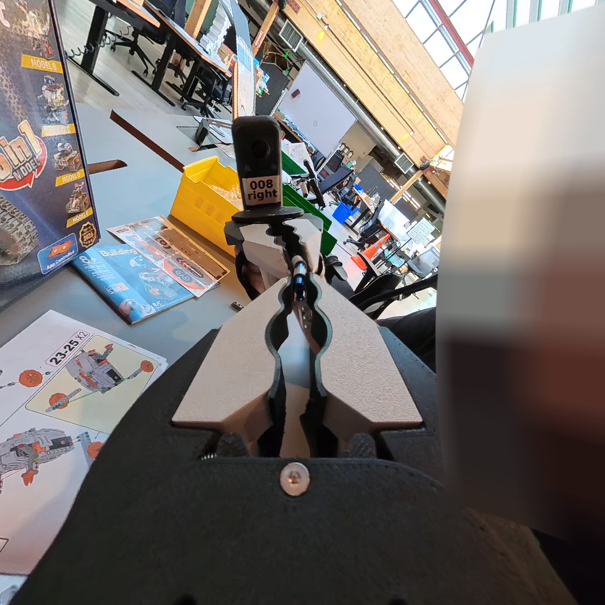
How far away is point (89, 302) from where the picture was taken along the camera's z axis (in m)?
0.297

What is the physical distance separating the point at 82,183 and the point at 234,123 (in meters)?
0.195

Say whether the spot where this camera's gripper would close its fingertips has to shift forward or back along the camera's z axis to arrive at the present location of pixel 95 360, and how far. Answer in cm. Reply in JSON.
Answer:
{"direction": "forward", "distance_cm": 10.8}

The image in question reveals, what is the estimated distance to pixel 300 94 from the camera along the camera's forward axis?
3.216 metres

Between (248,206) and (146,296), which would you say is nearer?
(248,206)

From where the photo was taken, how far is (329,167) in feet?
15.874

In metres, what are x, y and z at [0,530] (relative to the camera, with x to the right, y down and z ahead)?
(-0.190, 0.143, 0.159)

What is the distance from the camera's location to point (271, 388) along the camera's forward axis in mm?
73

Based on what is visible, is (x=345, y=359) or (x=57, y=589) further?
(x=345, y=359)

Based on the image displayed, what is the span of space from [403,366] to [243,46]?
1510 mm

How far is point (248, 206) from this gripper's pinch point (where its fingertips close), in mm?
166

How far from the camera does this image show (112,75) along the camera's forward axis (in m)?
2.767

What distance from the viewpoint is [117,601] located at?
37mm

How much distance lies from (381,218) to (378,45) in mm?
3530

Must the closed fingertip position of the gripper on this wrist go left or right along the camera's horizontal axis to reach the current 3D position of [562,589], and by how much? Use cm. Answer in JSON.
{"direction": "right", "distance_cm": 4.2}

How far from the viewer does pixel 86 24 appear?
10.517 feet

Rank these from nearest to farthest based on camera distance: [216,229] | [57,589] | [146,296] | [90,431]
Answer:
1. [57,589]
2. [90,431]
3. [146,296]
4. [216,229]

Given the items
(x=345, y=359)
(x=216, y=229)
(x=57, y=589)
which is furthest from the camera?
(x=216, y=229)

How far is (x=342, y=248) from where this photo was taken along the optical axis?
183.44 inches

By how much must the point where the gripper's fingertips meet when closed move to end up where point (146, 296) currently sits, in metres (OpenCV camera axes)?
(-0.214, 0.005, 0.196)

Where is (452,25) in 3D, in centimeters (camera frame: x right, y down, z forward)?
(273.7, -504.7, 461.7)

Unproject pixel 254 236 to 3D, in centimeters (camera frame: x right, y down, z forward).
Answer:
(-3.8, -5.2, 20.1)

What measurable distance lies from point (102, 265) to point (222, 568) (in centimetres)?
39.8

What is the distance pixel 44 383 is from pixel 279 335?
25.4cm

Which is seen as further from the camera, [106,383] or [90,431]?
[106,383]

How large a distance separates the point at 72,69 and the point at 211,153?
2.474m

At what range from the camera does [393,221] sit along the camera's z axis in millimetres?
4440
